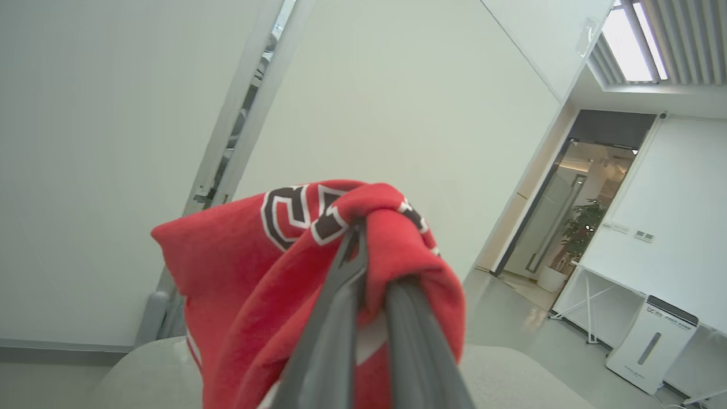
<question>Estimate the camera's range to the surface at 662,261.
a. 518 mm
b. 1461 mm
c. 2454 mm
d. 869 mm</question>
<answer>c. 2454 mm</answer>
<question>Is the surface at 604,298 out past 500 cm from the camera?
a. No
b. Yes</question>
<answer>a. No</answer>
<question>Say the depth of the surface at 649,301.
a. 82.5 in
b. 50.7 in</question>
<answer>a. 82.5 in</answer>
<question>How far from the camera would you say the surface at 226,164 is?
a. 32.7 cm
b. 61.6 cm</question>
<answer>b. 61.6 cm</answer>
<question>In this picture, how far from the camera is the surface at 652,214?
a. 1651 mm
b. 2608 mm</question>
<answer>b. 2608 mm</answer>
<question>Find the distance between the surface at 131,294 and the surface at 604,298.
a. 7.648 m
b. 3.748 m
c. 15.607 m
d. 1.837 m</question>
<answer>b. 3.748 m</answer>
